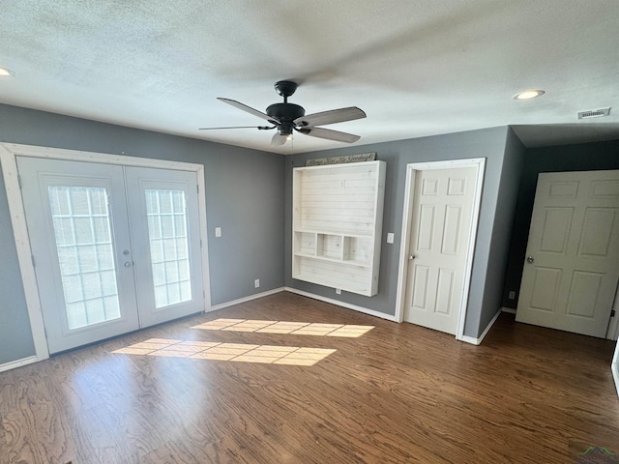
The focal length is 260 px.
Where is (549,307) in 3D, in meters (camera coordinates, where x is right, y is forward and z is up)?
(3.27, 3.49, -1.03)

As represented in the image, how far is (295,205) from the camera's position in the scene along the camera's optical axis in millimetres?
4289

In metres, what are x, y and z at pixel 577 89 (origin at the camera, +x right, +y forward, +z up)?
(1.81, 1.73, 0.96)

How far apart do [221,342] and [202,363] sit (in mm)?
417

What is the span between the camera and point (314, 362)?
2.65m

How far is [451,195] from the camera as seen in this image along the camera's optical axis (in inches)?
123

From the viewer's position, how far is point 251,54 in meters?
1.39

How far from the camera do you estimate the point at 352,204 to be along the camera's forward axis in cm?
383

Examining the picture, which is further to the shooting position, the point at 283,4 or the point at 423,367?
the point at 423,367

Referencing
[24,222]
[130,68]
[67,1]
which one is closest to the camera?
[67,1]

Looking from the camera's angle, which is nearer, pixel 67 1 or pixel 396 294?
pixel 67 1

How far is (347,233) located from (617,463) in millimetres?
2964

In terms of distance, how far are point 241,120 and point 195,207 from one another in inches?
57.2

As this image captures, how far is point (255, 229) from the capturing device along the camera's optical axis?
14.0ft

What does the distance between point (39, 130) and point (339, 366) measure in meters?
3.62

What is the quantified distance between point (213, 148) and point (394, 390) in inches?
140

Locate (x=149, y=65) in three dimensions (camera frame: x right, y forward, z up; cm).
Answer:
(-95, 153, 99)

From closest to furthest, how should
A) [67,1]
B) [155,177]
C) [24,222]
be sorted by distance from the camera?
[67,1], [24,222], [155,177]

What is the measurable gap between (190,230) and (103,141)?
132 centimetres

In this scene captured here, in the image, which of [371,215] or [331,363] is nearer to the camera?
[331,363]

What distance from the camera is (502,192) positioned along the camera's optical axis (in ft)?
9.41

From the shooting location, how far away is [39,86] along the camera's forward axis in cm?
184

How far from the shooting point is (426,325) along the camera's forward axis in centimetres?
341
